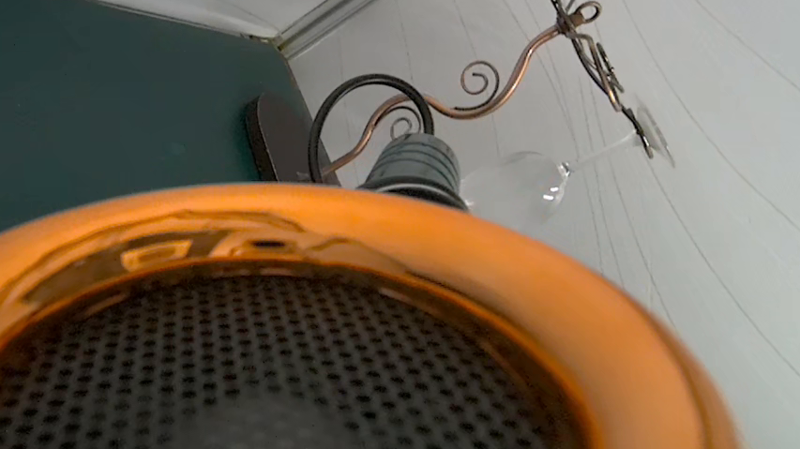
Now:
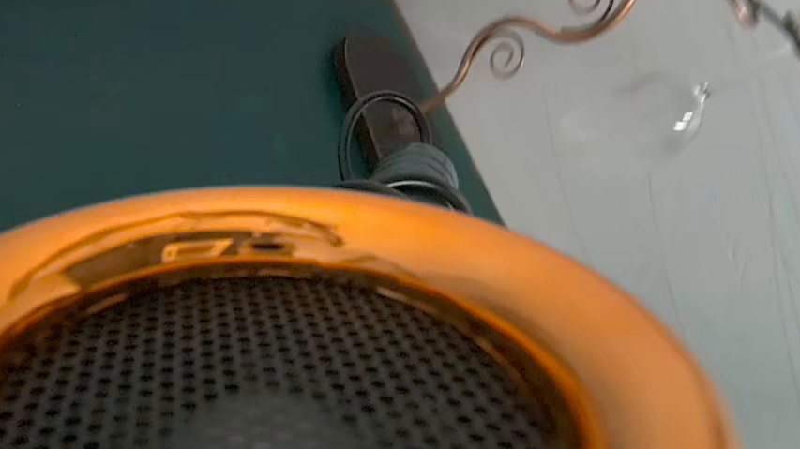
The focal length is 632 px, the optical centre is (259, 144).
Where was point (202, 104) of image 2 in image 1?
[131, 143]
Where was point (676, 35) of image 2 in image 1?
[531, 126]
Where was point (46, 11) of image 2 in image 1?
out of view
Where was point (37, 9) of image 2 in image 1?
out of view
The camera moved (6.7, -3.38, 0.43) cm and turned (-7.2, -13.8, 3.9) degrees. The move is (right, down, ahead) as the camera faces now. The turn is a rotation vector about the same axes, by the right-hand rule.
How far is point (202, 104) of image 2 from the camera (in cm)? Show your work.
Match in image 1: (131, 143)
Lens distortion: small
With the camera's turn undone = (131, 143) rotated by (7.2, 13.8, -3.9) degrees = (282, 67)
Disparity in x = 282 − 202 = 80 px
Pixels from centre = 282 − 259 = 23 px
Depth = (focal length × move right − pixels from centre × move ahead) ÷ disparity = (632 × 6.7 − 23 × 0.43) ÷ 80 = (4234.4 − 9.89) ÷ 80 = 4224.51 ÷ 80 = 52.8 cm
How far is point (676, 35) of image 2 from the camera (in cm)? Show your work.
Match in image 1: (531, 126)
Lens distortion: small
With the camera's turn undone = (531, 126) rotated by (7.2, 13.8, -3.9) degrees = (738, 9)
Disparity in x = 738 − 676 = 62 px
Pixels from centre = 738 − 259 = 479 px
Depth = (focal length × move right − pixels from centre × move ahead) ÷ disparity = (632 × 6.7 − 479 × 0.43) ÷ 62 = (4234.4 − 205.97) ÷ 62 = 4028.43 ÷ 62 = 65.0 cm
